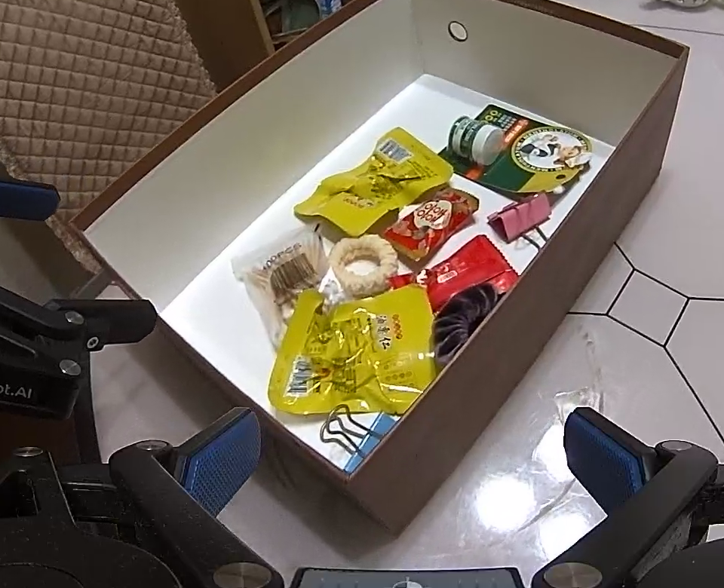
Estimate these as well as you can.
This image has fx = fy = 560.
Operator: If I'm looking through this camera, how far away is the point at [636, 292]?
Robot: Roughly 34.8 cm
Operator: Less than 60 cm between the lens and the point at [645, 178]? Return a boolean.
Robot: True
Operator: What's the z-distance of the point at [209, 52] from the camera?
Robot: Roughly 104.4 cm
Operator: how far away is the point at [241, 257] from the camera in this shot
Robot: Roughly 42.5 cm
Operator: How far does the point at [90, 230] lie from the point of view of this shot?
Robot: Roughly 32.9 cm
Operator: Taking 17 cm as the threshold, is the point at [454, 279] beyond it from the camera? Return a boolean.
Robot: True
